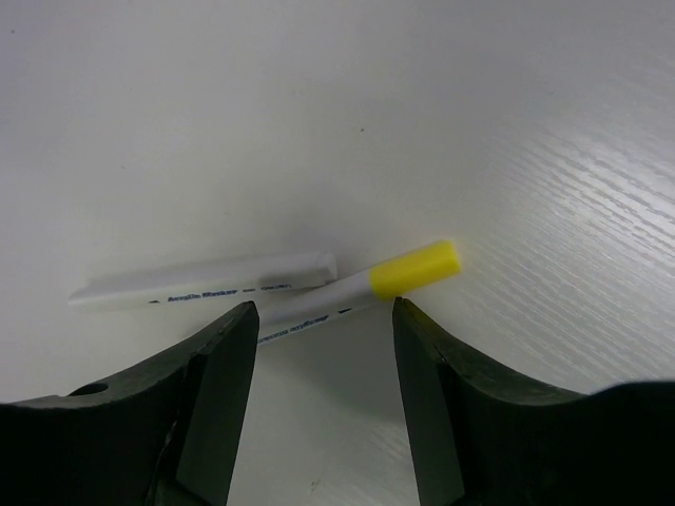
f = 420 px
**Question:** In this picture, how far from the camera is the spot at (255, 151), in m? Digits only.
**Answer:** 0.167

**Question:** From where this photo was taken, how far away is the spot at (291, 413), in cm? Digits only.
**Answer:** 16.6

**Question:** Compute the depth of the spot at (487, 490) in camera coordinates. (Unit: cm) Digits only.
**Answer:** 6.4

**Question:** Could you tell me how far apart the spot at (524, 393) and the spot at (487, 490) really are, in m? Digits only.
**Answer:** 0.016

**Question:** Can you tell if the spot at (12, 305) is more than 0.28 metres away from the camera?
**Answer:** No

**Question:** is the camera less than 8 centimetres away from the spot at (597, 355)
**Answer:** No

